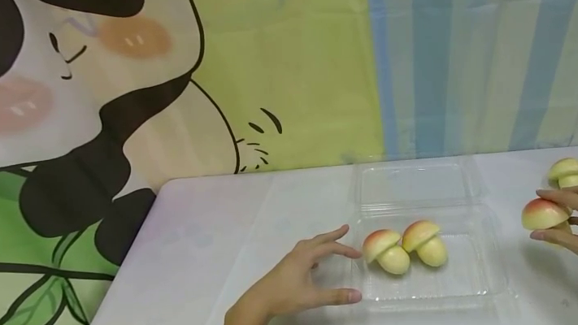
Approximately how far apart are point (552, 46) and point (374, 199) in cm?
40.5

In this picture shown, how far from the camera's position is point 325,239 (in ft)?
1.741

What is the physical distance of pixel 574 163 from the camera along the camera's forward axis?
55.3cm

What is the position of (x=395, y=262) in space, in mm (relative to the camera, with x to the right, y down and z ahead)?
(154, 163, 537)

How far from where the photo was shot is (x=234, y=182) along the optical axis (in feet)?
2.605

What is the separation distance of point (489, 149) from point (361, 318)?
42.7 cm

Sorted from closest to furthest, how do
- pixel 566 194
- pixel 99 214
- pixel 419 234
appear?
pixel 566 194, pixel 419 234, pixel 99 214

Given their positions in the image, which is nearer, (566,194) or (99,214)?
(566,194)

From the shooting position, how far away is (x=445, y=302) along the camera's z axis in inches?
19.49

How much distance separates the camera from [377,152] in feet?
2.396

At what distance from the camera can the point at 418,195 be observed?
643 mm

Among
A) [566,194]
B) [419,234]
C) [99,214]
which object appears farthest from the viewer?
[99,214]

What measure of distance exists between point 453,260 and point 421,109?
290 mm

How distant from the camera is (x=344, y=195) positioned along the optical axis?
68.4 centimetres

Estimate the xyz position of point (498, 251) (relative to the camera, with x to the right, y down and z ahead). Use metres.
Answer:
(0.316, 0.153, 0.526)

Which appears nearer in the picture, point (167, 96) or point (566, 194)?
point (566, 194)

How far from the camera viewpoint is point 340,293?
1.539 ft

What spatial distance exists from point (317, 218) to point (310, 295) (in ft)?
0.694

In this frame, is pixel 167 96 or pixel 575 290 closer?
pixel 575 290

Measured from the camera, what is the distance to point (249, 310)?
0.448 meters

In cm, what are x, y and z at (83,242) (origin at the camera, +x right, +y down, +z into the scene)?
(-29.1, 13.2, 65.1)

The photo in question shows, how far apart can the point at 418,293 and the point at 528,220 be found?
193mm

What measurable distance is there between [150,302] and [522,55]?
0.709 metres
